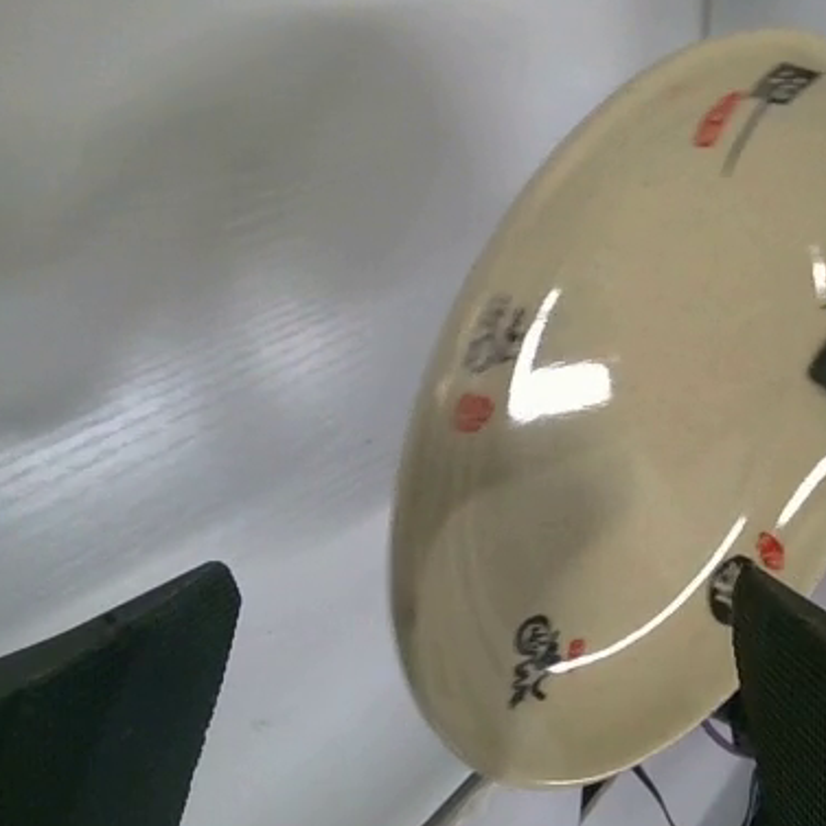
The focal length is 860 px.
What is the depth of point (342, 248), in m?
0.26
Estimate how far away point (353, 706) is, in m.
0.33
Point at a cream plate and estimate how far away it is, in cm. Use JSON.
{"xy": [623, 439], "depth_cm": 18.2}
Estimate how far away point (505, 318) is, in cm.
12.8
